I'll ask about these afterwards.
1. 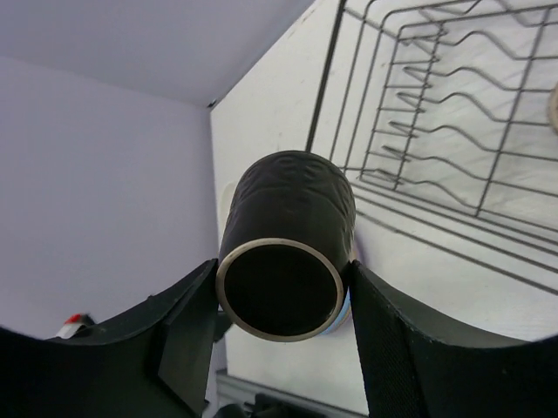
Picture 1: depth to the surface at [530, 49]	339 millimetres
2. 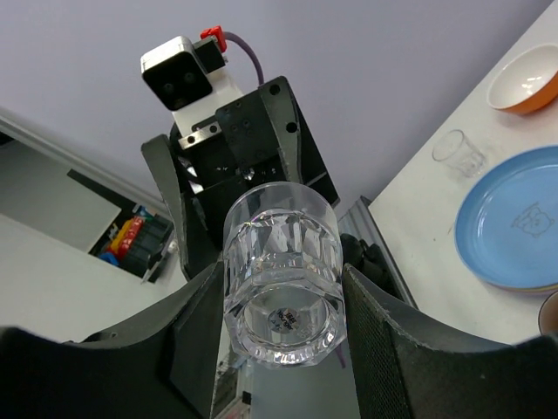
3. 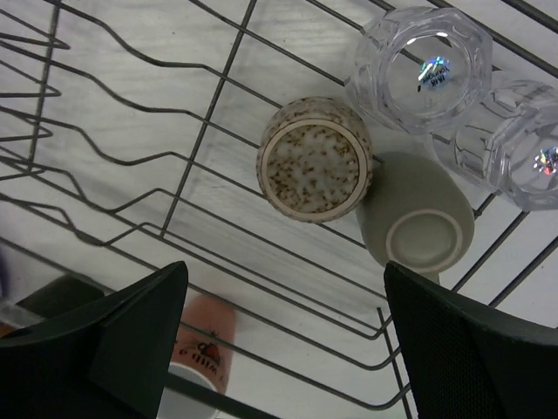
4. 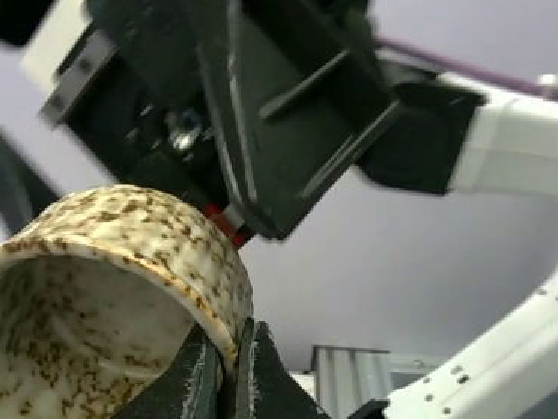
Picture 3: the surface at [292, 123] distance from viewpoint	177 millimetres
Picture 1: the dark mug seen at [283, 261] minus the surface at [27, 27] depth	-545 millimetres
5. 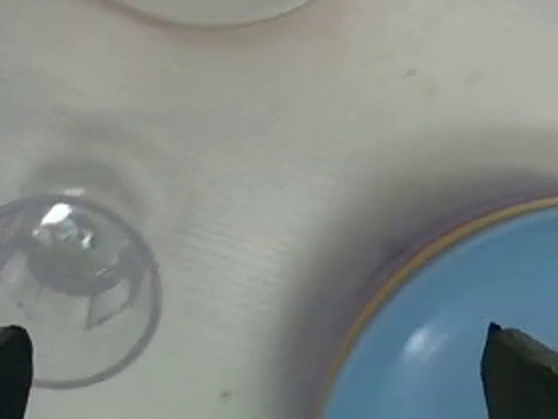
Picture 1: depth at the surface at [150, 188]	870 millimetres
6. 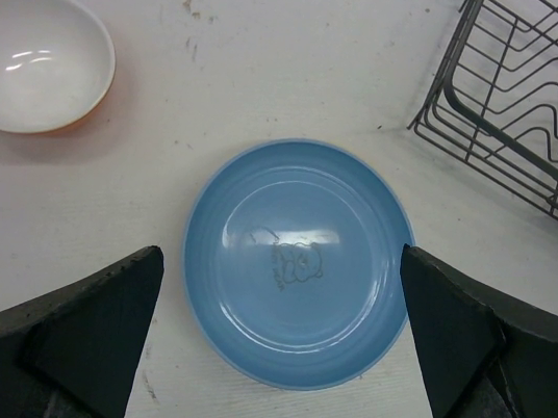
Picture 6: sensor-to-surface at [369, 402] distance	352 millimetres
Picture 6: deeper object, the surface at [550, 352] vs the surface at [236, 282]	the surface at [236, 282]
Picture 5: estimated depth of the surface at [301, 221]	316 millimetres
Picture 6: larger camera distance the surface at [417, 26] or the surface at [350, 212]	the surface at [417, 26]
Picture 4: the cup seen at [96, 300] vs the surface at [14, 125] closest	the cup seen at [96, 300]
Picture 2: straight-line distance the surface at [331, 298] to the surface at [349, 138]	733 millimetres
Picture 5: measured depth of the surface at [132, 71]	294 millimetres
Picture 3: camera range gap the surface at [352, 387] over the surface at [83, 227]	45 millimetres
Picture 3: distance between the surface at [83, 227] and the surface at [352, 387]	294 millimetres
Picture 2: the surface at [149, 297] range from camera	2749 millimetres
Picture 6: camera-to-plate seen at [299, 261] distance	344 millimetres
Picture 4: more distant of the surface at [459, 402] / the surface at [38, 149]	the surface at [38, 149]
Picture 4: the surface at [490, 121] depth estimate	295 millimetres
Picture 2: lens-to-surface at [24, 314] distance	2322 millimetres
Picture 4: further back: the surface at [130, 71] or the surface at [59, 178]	the surface at [59, 178]
